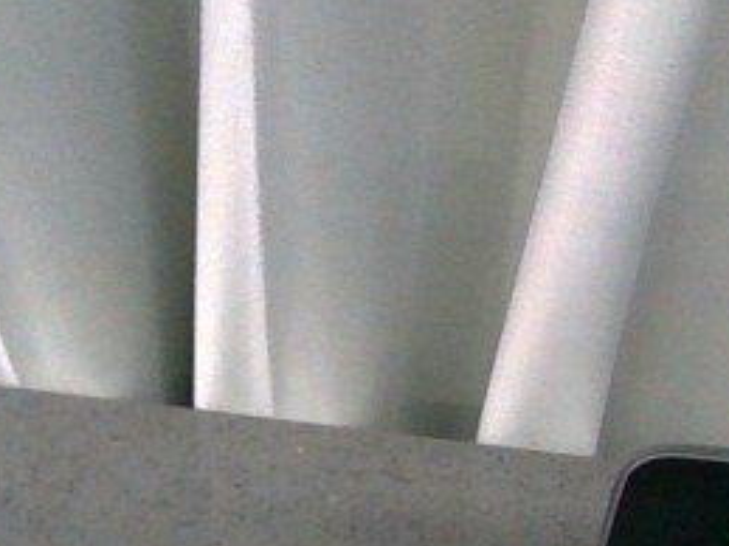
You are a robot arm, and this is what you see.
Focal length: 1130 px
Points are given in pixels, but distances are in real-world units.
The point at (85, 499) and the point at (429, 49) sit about 22.6 cm from each other.
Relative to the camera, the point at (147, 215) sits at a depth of 49.4 cm.
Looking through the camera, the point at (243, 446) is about 50.2 cm away.
